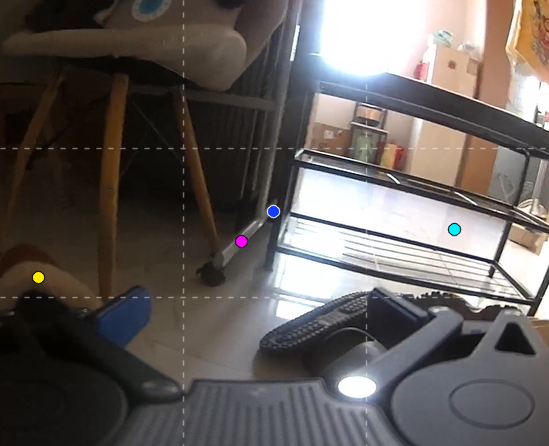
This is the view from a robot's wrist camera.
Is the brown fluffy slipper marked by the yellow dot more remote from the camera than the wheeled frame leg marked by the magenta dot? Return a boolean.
false
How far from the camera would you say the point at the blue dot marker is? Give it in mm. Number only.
1023
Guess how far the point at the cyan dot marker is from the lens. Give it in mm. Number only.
1512
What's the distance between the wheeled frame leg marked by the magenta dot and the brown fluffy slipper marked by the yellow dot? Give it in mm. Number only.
451
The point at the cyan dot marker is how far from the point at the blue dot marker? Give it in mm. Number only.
1035
